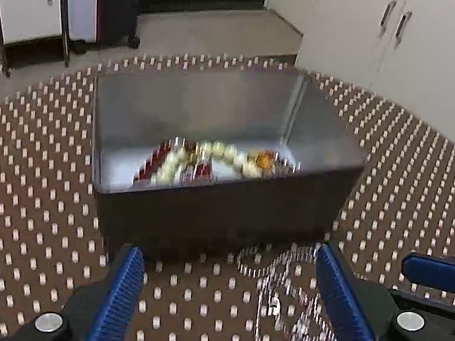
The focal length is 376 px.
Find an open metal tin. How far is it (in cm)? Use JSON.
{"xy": [228, 200], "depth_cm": 17.4}
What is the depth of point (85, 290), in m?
0.088
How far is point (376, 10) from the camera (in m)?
1.053
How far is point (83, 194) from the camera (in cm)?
22.2
